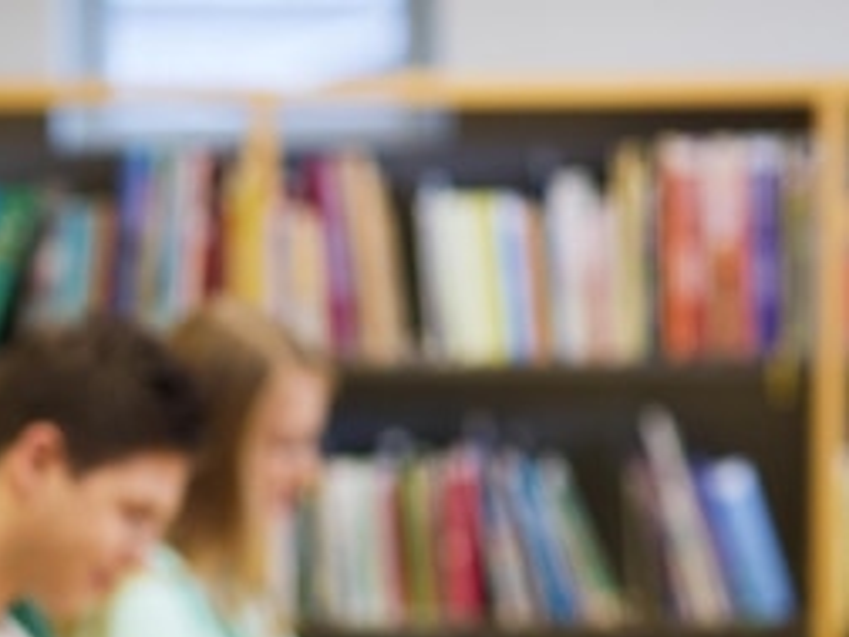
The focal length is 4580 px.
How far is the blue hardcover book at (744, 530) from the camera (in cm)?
612.3
